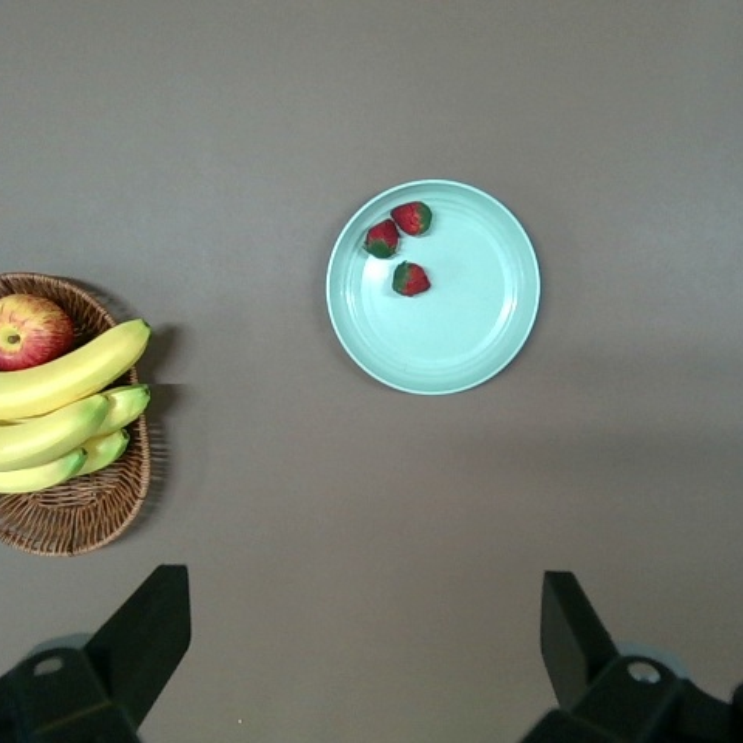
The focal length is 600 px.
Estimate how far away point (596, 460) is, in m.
0.605
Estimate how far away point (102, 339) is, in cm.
53.2
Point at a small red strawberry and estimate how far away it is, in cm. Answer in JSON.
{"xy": [410, 279], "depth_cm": 55.8}
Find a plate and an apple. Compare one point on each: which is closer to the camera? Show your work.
Plate: at (438, 341), depth ≈ 58.2 cm
Apple: at (22, 328), depth ≈ 52.3 cm
Compare the depths: 52.3 < 58.2
Answer: apple
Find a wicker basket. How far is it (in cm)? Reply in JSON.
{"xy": [81, 514], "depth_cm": 60.9}
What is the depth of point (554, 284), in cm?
58.1
